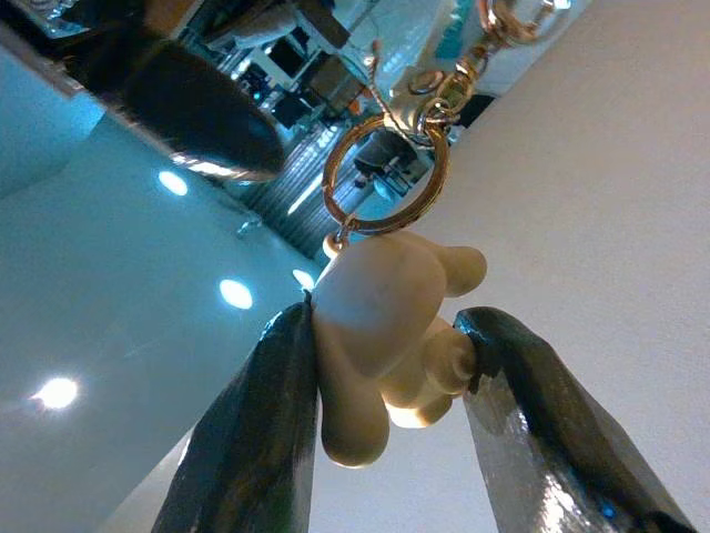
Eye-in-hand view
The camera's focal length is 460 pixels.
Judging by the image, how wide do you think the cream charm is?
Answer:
0.030 m
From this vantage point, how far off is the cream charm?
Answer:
0.085 m
